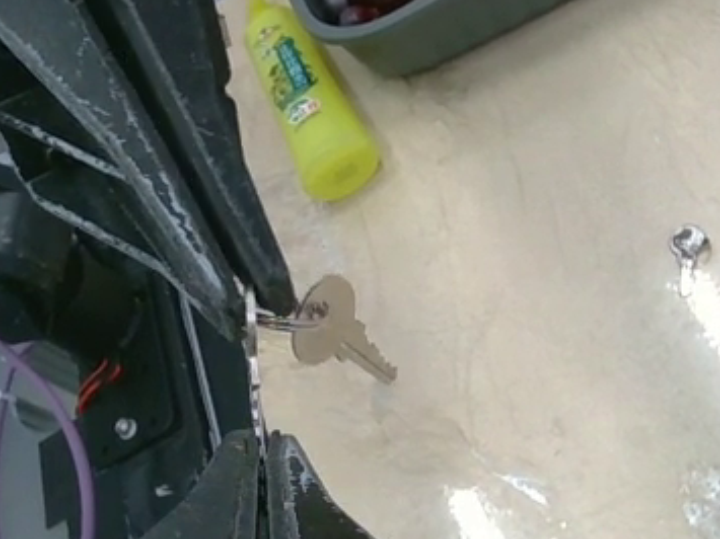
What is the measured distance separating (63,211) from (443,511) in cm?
25.8

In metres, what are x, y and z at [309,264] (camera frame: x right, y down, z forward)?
(-0.031, -0.003, 0.489)

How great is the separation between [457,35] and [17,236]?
0.274 m

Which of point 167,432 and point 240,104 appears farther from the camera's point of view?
point 240,104

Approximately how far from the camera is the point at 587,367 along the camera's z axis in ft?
1.241

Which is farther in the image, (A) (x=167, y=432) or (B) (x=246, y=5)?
(B) (x=246, y=5)

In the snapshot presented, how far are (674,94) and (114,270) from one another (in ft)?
1.149

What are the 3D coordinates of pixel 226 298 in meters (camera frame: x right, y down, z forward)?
(-0.025, 0.005, 0.145)

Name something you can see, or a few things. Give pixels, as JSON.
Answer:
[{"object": "key", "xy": [323, 327]}]

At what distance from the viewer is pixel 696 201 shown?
0.393 meters

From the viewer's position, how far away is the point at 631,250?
0.396m

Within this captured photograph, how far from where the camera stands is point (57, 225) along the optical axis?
44.3cm

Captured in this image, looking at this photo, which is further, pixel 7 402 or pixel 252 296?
pixel 7 402

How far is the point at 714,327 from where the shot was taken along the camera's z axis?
1.184 feet

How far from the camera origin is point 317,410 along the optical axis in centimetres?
43.6

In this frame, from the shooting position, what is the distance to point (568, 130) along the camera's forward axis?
44.5 cm

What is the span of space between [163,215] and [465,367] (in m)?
0.283

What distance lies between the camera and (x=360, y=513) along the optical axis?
0.396 meters
